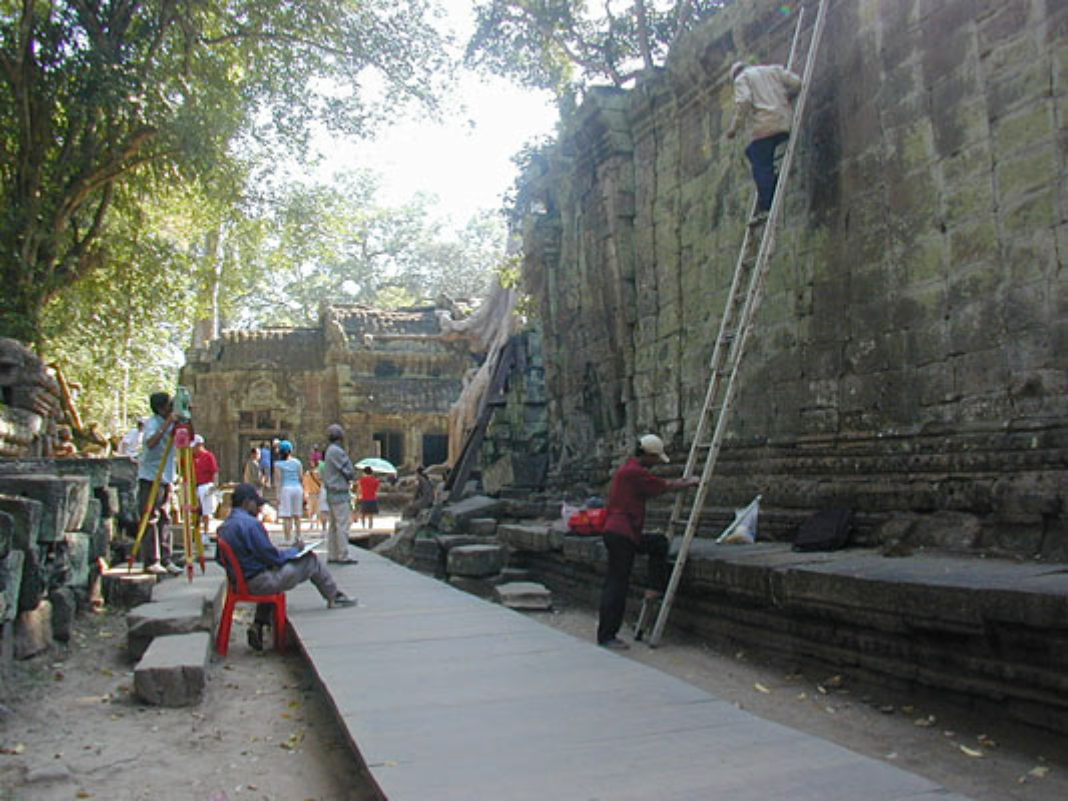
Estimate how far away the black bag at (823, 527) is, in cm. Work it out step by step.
Endpoints: (798, 529), (853, 529)
Actual size ~ 32.7 cm
Size in the image = 853 - 798 = 55 px
Focal length ~ 900 px
Distance = focal length * actual size / size in the image = 900 * 32.7 / 55 = 535.1 cm
